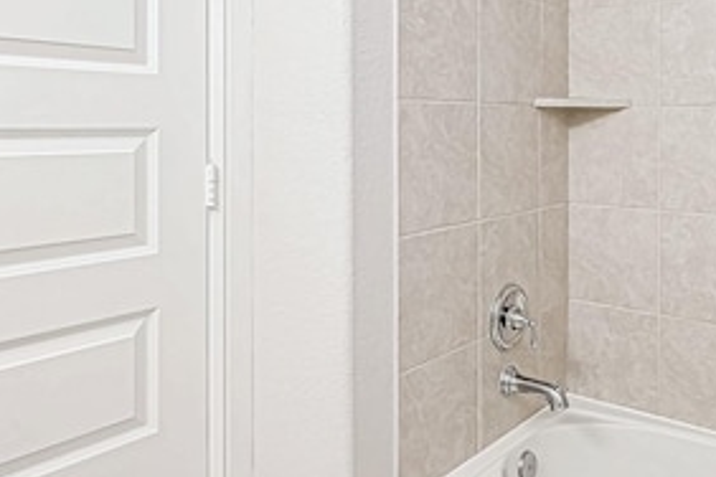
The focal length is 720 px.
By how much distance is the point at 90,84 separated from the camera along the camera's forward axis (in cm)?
138

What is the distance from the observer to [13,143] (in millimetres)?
1322

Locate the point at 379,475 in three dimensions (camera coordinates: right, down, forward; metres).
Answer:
(0.06, 0.46, 1.53)

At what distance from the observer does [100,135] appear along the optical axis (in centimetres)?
142

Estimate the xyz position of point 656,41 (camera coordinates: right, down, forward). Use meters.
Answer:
(0.79, -0.52, 1.75)

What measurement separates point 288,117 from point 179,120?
0.21m

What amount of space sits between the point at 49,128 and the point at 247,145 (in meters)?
0.38

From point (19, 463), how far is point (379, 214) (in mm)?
738

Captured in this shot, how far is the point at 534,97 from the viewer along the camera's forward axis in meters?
1.81

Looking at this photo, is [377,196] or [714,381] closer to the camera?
[377,196]

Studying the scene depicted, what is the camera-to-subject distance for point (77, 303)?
56.5 inches

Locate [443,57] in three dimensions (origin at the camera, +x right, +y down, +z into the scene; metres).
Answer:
(0.19, -0.40, 1.53)

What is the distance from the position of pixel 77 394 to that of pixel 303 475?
0.45 m

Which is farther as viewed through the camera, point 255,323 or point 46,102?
point 255,323

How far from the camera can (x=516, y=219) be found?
5.91 feet

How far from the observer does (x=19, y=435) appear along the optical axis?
1409mm

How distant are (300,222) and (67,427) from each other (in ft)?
1.76

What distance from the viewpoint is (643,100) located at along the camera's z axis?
180 cm

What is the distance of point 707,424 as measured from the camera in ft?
5.99

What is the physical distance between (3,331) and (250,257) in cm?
46

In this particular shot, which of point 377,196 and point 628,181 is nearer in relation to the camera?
point 377,196
